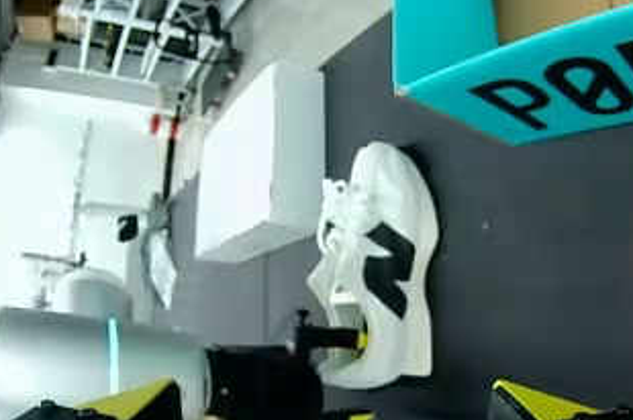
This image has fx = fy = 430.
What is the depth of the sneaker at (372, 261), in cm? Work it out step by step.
Real size ≈ 27.9 cm
Edge pixels: (367, 389), (378, 144)
Apparent size = √((378 − 367)² + (389 − 144)²) = 245 px
Distance = focal length × real size / apparent size = 430 × 27.9 / 245 = 49.0 cm
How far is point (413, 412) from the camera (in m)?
0.479
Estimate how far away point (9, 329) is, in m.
0.249
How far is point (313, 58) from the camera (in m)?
2.443
